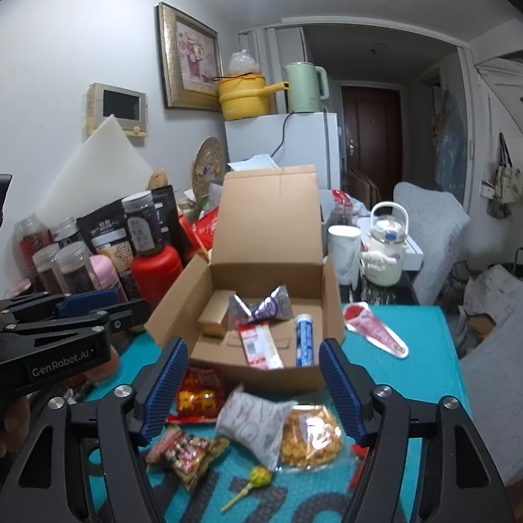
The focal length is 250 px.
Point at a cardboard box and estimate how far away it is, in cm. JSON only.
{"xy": [213, 322], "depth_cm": 43.1}
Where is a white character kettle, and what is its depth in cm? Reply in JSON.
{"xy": [382, 260], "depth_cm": 49.0}
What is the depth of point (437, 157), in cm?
146.9
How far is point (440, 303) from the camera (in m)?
1.331
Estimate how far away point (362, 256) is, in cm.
53.3
